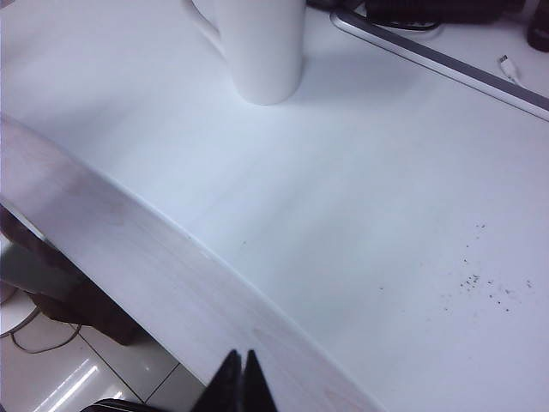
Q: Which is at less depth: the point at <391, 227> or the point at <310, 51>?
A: The point at <391, 227>.
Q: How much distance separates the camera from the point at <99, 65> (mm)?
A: ~445 mm.
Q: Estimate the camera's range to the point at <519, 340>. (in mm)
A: ~271 mm.
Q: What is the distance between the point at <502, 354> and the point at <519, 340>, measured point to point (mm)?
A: ~17 mm.
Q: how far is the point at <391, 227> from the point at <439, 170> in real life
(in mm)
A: ~76 mm.
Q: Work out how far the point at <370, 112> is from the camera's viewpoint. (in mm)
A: ~390 mm.
